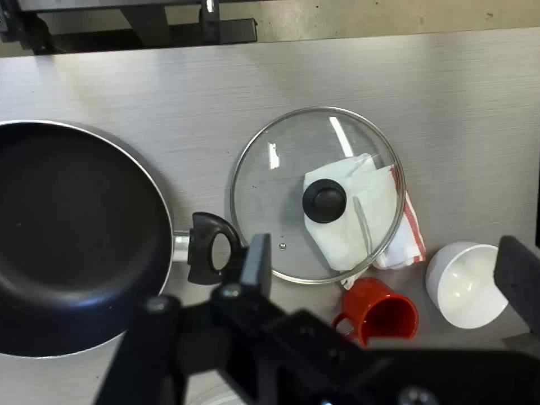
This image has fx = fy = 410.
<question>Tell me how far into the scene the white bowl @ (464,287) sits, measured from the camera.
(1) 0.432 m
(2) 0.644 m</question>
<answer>2</answer>
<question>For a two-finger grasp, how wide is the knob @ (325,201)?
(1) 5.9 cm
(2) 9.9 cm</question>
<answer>1</answer>
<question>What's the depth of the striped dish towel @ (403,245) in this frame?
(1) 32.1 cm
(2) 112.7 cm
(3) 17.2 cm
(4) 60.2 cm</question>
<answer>4</answer>
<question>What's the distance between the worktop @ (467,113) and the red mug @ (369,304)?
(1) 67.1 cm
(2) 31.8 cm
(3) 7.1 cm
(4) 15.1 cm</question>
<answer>2</answer>
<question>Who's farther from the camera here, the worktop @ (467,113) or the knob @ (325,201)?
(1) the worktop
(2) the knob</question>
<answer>1</answer>
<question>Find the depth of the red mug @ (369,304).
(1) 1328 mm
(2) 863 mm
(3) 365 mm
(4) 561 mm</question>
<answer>4</answer>
